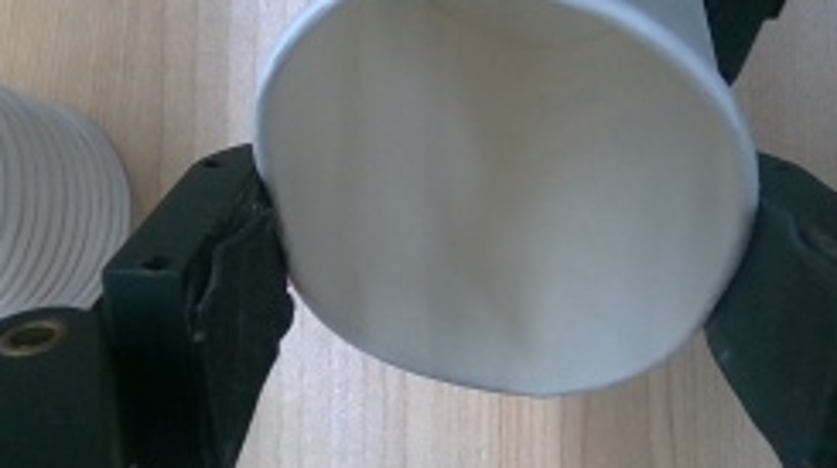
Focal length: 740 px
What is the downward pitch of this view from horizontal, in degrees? 78
